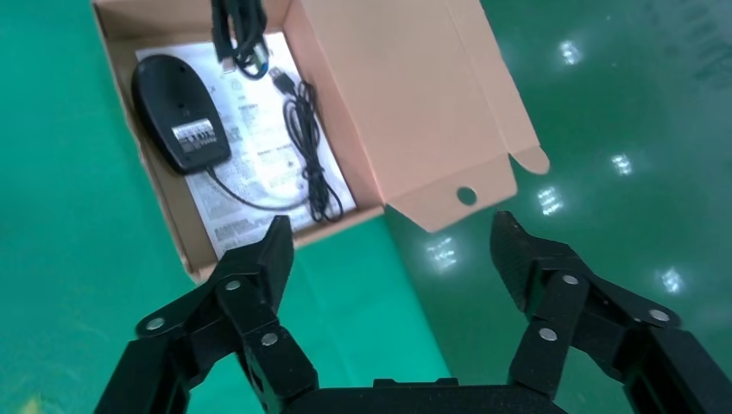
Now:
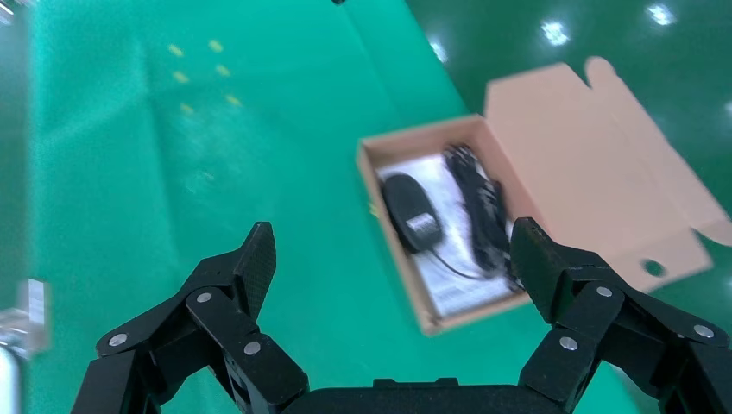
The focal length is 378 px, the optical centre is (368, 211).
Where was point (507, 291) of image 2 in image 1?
[308, 222]
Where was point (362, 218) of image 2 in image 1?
[104, 120]
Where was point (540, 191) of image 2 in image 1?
[357, 99]
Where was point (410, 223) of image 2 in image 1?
[177, 132]
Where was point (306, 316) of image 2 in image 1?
out of view
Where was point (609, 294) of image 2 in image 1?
on the gripper
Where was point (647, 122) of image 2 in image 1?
[486, 30]
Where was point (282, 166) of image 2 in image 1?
out of view
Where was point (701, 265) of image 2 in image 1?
[509, 193]
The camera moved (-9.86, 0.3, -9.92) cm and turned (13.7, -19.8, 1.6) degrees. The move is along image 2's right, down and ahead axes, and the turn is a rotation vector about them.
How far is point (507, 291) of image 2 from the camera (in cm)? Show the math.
In image 1: (308, 222)
Lens distortion: small
Corrected for the turn = (308, 222) rotated by (-13.7, 19.8, -1.6) degrees = (443, 316)
Parallax in x = 443 - 507 = -64 px
Pixels from centre = 443 - 368 = 75 px
Depth = (focal length * move right - pixels from centre * move ahead) / parallax = (378 * (-9.86) - 75 * (-9.92)) / (-64) = (-3727.08 - (-744)) / (-64) = -2983.08 / (-64) = 46.6 cm
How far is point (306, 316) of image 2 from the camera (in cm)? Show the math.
In image 1: out of view, so can't triangulate
Estimated depth ≈ 43.0 cm
